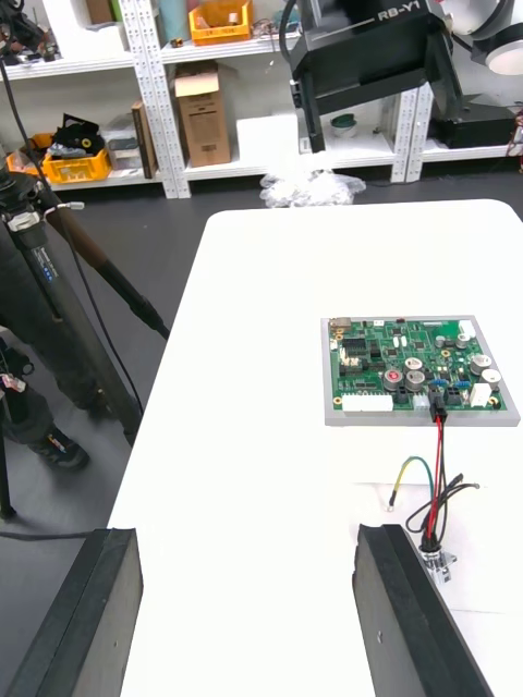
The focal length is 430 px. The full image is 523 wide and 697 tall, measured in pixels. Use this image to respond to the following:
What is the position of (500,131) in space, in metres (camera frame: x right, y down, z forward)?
(1.408, -1.255, 2.453)

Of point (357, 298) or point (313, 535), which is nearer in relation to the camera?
point (313, 535)

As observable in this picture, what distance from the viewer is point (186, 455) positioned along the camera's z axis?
609mm

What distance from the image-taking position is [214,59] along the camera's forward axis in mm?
2482

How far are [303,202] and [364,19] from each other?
224.4 cm

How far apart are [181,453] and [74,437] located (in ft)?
3.689

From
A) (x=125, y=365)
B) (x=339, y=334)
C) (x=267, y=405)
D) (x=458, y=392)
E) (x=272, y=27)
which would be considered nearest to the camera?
(x=458, y=392)

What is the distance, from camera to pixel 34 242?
27.43 inches

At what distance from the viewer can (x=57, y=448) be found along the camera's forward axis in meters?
1.413

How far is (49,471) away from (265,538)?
122.2cm

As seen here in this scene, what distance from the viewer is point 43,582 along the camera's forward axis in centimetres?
120.8

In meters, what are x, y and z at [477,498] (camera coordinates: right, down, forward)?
(0.272, 0.188, 0.525)

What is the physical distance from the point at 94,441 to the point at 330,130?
248.7 cm

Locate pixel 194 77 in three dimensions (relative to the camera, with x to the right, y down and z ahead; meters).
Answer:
(-0.361, -1.535, 2.411)

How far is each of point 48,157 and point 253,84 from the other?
1.336 m

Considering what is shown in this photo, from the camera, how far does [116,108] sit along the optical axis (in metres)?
2.676

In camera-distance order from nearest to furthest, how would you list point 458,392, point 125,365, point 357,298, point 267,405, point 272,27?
point 458,392
point 267,405
point 357,298
point 125,365
point 272,27

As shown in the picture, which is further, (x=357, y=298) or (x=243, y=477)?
(x=357, y=298)

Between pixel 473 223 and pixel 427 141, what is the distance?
2.062 meters

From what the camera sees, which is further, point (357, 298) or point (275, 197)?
point (275, 197)

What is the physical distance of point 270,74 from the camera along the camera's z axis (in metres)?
2.576

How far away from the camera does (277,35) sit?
2.238 metres

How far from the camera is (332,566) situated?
19.18 inches
